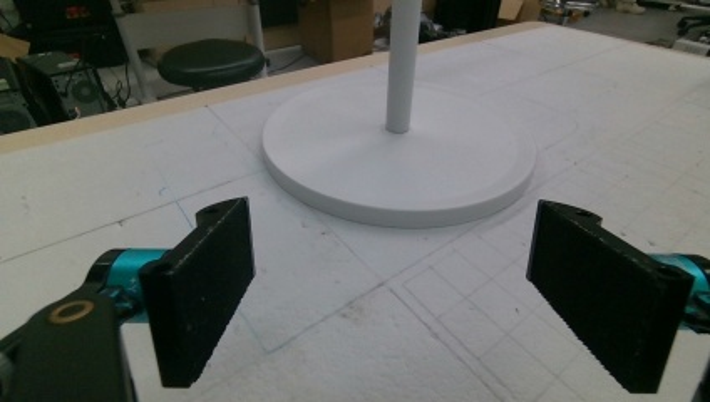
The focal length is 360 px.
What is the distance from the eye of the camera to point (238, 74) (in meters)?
1.06

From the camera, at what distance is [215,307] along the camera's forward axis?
8.0 centimetres

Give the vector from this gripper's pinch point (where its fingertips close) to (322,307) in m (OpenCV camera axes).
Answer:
(-0.025, 0.043, 0.059)

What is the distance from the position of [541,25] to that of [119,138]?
0.72m

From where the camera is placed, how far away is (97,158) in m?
0.28

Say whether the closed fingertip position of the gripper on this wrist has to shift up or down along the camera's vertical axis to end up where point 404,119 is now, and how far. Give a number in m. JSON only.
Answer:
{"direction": "up", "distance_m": 0.072}

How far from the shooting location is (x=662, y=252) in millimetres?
207

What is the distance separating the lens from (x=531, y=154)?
0.884ft

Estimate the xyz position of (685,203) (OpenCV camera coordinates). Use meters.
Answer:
(0.225, 0.001, 0.245)

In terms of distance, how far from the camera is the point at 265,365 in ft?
0.49

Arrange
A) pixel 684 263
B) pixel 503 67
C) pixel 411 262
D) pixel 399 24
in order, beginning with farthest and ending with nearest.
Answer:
pixel 503 67 > pixel 399 24 > pixel 411 262 > pixel 684 263

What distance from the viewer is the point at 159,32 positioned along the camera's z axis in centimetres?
146.0

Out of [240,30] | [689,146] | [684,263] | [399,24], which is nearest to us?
[684,263]

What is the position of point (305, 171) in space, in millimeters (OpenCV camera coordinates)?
(-33, -20, 245)

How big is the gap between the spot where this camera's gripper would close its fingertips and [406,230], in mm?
107

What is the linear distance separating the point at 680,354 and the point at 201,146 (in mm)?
318

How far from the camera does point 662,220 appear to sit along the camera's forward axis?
0.23 meters

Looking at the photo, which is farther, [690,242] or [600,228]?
[690,242]

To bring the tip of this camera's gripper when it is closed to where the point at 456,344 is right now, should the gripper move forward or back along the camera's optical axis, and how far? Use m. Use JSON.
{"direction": "forward", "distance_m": 0.045}

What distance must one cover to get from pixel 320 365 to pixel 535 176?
8.17 inches

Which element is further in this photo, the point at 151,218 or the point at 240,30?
the point at 240,30

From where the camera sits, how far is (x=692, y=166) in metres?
0.28

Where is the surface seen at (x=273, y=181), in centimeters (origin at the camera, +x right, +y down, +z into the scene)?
(-5.7, -1.4, 25.5)

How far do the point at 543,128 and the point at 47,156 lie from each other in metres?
0.41

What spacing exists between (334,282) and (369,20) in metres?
2.01

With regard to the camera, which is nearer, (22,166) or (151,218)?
(151,218)

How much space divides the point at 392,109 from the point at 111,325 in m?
0.25
